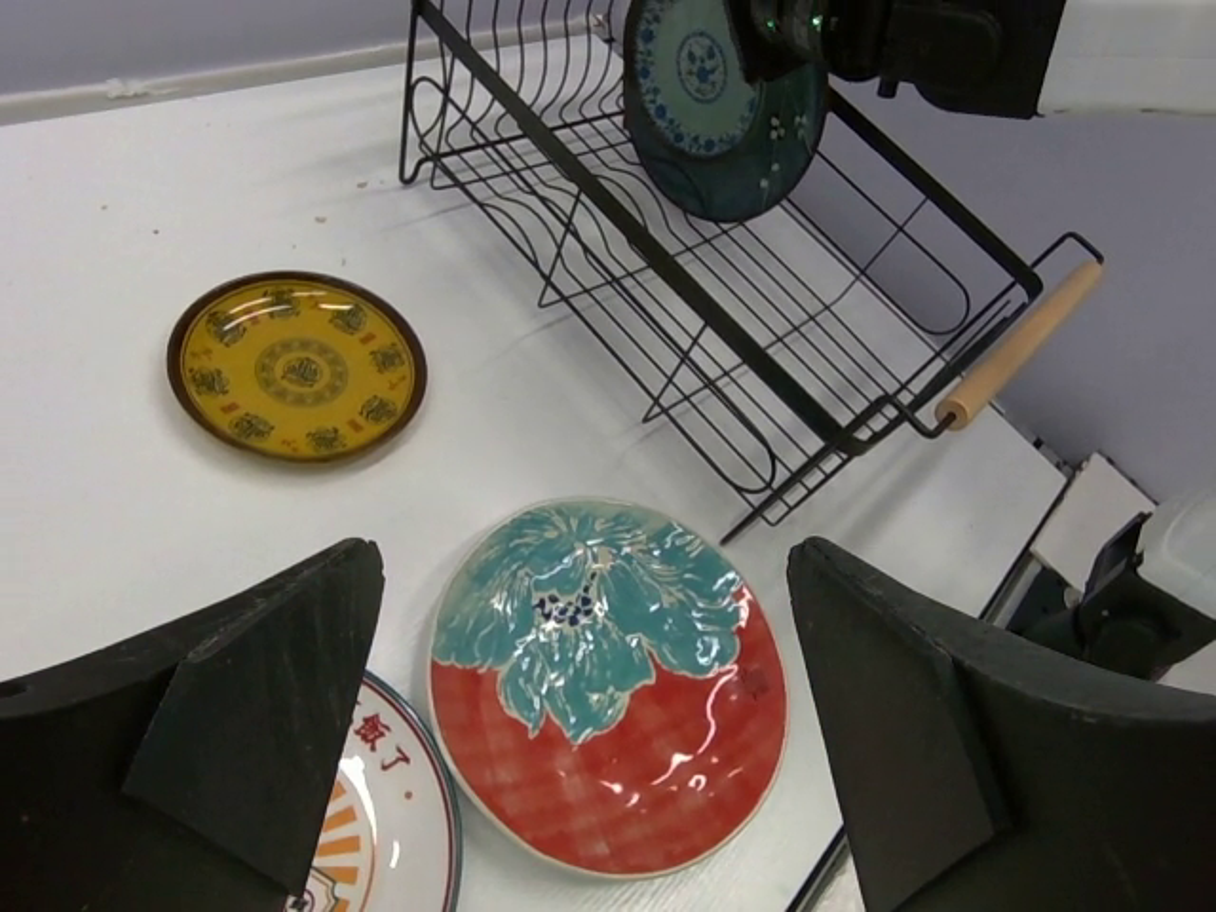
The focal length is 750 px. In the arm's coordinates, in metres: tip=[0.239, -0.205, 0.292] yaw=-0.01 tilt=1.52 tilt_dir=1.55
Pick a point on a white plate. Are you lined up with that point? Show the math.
White plate: at (382, 859)
Spot straight below the gripper: (417, 810)
Error right in the image ~ -0.012 m
Error up in the image ~ -0.021 m
Image right, in the arm's axes = (cos(yaw), sin(yaw)) = (cos(-0.01), sin(-0.01)) = (1.000, -0.010)
Image up, in the arm's axes = (-sin(yaw), cos(yaw)) = (0.010, 1.000)
Move = error right * image right + error up * image up = -0.012 * (1.000, -0.010) + (-0.021) * (0.010, 1.000) = (-0.012, -0.021) m
New position = tip + move = (0.239, -0.205) + (-0.012, -0.021) = (0.227, -0.226) m
Length of the move = sqrt((-0.012)**2 + (-0.021)**2) = 0.024 m
Lined up (within 0.02 m)? 0.024 >= 0.02, so no
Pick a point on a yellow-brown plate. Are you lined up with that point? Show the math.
Yellow-brown plate: at (293, 365)
Spot straight below the gripper: (417, 810)
Error right in the image ~ -0.116 m
Error up in the image ~ 0.253 m
Image right, in the arm's axes = (cos(yaw), sin(yaw)) = (cos(-0.01), sin(-0.01)) = (1.000, -0.010)
Image up, in the arm's axes = (-sin(yaw), cos(yaw)) = (0.010, 1.000)
Move = error right * image right + error up * image up = -0.116 * (1.000, -0.010) + 0.253 * (0.010, 1.000) = (-0.113, 0.254) m
New position = tip + move = (0.239, -0.205) + (-0.113, 0.254) = (0.126, 0.049) m
Length of the move = sqrt((-0.113)**2 + 0.254**2) = 0.278 m
Lined up (within 0.02 m)? 0.278 >= 0.02, so no
